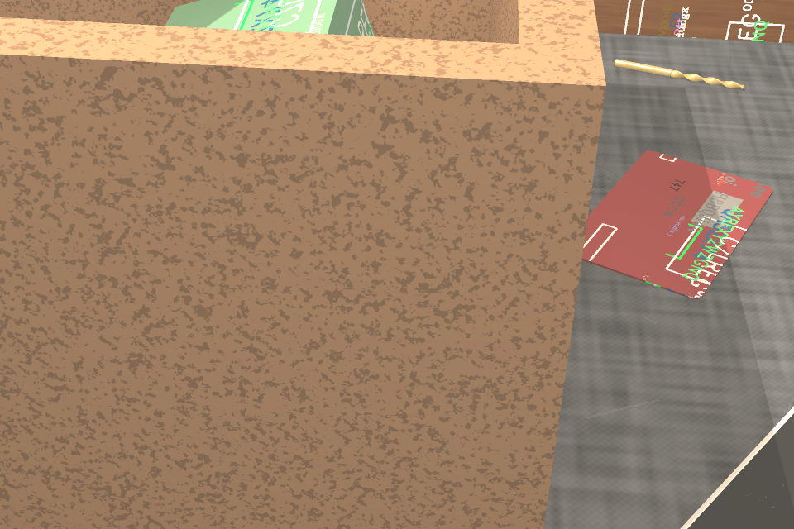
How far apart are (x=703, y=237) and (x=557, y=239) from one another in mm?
266

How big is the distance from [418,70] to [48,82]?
0.06 meters

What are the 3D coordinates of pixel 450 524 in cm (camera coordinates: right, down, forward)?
(1.0, 5.0, 22.6)

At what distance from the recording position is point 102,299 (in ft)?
0.65

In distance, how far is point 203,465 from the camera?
0.727 feet

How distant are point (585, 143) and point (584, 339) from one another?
220mm

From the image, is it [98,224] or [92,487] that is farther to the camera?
[92,487]

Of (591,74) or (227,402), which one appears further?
(227,402)

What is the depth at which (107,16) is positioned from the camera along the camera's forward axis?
440mm

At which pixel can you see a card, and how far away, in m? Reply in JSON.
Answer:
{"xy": [672, 223], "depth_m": 0.443}

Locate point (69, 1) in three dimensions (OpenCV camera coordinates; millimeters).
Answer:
(-122, -98, 437)

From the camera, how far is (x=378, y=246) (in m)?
0.19

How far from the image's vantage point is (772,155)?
486 millimetres

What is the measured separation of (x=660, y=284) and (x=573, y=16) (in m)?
0.24

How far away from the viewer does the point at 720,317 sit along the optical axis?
39.9 centimetres

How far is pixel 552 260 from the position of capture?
187mm

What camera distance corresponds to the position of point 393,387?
0.676ft

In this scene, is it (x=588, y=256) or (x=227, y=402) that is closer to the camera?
(x=227, y=402)
